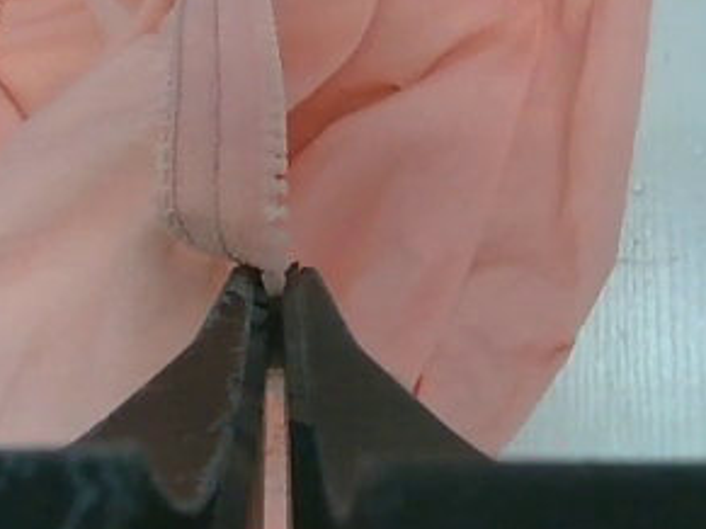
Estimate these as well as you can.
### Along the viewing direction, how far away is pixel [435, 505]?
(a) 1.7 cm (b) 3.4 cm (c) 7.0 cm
(b)

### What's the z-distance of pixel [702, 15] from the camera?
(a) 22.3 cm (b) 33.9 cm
(b)

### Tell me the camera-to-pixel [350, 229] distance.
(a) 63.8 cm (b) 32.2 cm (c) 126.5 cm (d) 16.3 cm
(b)

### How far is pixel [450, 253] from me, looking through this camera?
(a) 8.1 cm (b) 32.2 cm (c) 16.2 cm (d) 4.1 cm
(b)

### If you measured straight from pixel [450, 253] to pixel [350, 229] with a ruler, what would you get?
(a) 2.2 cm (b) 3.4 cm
(b)

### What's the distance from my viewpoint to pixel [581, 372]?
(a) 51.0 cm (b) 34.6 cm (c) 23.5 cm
(b)

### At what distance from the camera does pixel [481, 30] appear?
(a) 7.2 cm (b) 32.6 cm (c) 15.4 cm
(b)

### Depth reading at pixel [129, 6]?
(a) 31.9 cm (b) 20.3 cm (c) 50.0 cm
(a)

